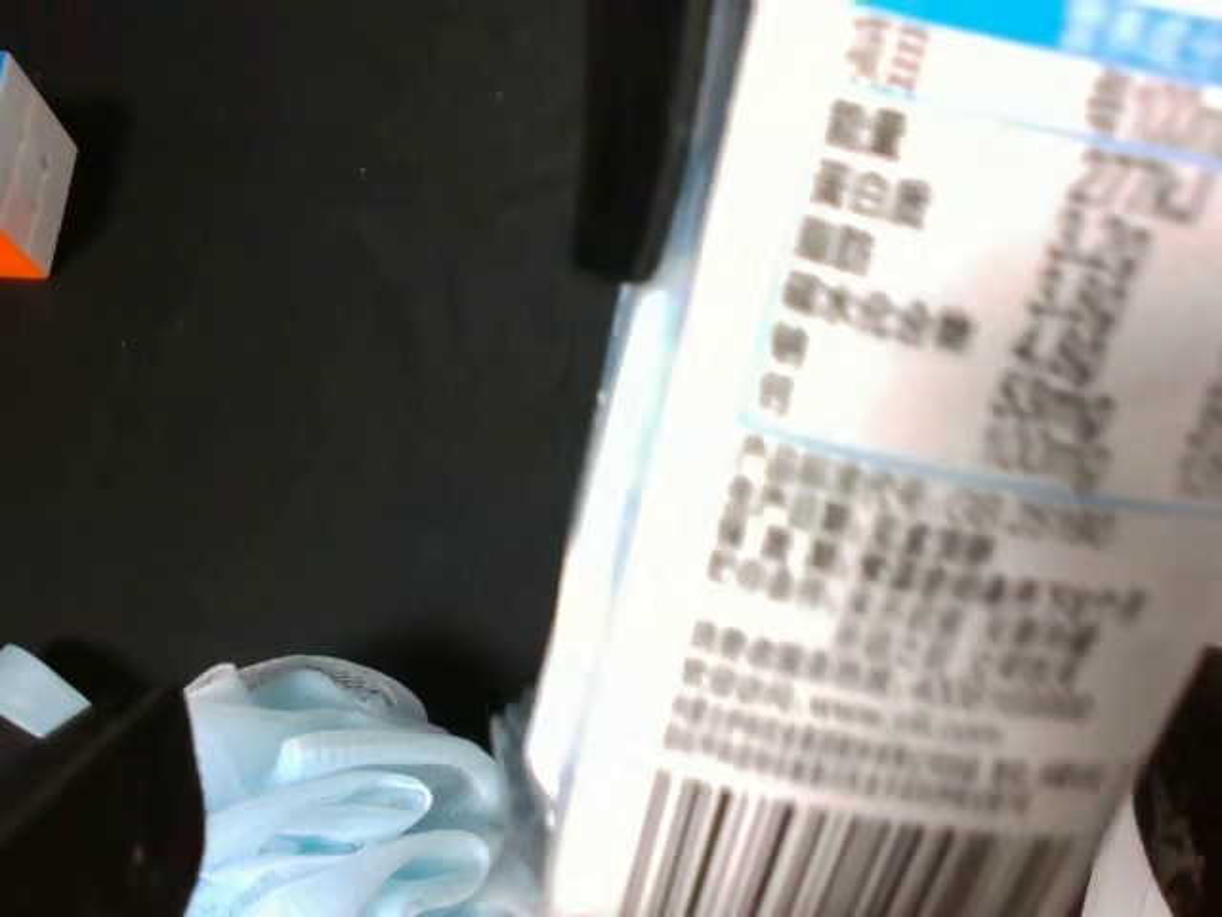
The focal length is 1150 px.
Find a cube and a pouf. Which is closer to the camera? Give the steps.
Cube: at (29, 193), depth ≈ 40.0 cm
Pouf: at (344, 801), depth ≈ 26.9 cm
Depths: 26.9 < 40.0
Closer to the camera: pouf
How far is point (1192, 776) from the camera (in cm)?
11.1
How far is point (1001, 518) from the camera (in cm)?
6.3
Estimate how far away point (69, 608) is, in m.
0.38
